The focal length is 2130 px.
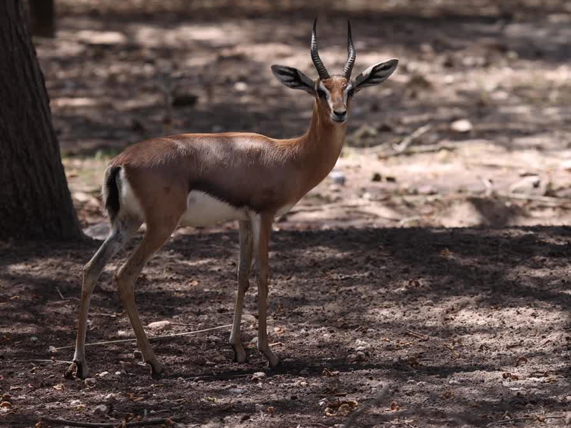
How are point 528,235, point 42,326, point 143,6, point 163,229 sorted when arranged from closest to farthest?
point 163,229 < point 42,326 < point 528,235 < point 143,6

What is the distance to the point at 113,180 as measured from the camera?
31.4 ft

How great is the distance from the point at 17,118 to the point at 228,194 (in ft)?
12.7

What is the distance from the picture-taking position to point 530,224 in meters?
15.0

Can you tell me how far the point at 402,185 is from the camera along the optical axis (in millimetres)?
17036

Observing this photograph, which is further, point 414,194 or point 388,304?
point 414,194

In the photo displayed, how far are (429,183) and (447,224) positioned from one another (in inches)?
74.3

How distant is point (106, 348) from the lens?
1052 centimetres

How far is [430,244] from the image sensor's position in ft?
43.1

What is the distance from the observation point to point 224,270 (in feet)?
41.7

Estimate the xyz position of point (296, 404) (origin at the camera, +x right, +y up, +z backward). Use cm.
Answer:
(5, -81, -901)

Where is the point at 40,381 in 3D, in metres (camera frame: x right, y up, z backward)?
(-1.11, -0.75, -9.61)

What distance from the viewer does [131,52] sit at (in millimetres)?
28263

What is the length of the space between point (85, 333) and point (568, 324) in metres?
2.51

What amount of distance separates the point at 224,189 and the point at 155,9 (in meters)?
25.8

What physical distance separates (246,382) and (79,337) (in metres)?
0.78

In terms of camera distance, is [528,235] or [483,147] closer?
[528,235]

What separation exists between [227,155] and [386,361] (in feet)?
4.00

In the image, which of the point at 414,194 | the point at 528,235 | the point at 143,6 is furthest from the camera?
the point at 143,6

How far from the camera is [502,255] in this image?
12.7 metres

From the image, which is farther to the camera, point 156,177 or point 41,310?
point 41,310

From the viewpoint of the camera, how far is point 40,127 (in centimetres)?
1343

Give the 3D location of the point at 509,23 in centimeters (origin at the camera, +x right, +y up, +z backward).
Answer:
(340, 289, -3248)
